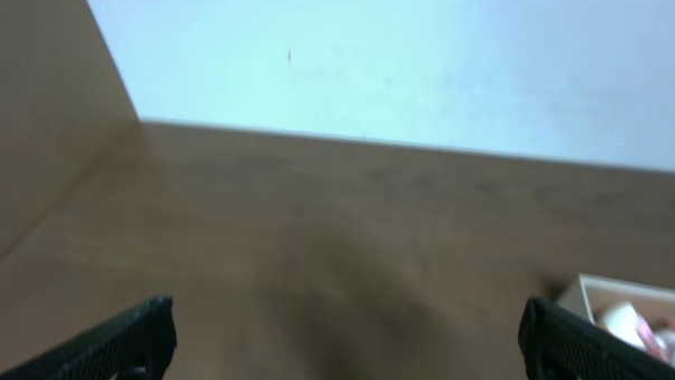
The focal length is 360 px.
Judging from the image, how far is the surface at <338, 330> from the surface at <174, 72>? [mm] No need to be exact. Answer in a sentence.
I'd say 561 mm.
Can you tell me whether the surface at <47, 99> or the surface at <174, 72> is closer to the camera? Tell me briefly.
The surface at <47, 99>, I think.
If I drew a straight line from the surface at <516, 107> to the surface at <545, 309>, how long would it be? [mm] No need to be exact. Tell me briefly.
Estimated: 634 mm.
If I'm looking through this camera, how far away is the surface at <338, 330>? [mm] No need to be exact. Tell me briefly.
Looks like 453 mm.
Tell me the distance from the camera to the surface at <516, 107>. [mm] No need to be exact. Answer in a sentence.
The surface at <516, 107> sits about 631 mm away.
Is distance camera to the surface at <17, 241> smaller than 800 mm? Yes or no?
Yes.
